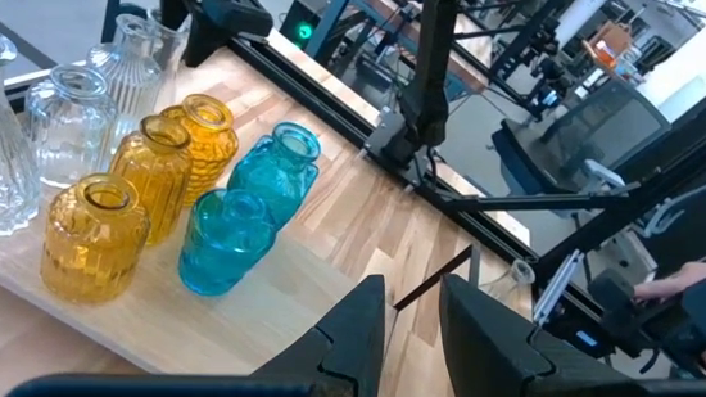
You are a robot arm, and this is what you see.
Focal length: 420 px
**Question:** Does nudging the amber-yellow vase at (202, 113) on its right side, as the camera sees it, move it closer or farther, relative to the amber vase at (96, 220)?
**Answer:** closer

**Question:** Shove the amber vase at (96, 220) away from the amber-yellow vase at (202, 113): does it go right or left in this picture?
**Answer:** left

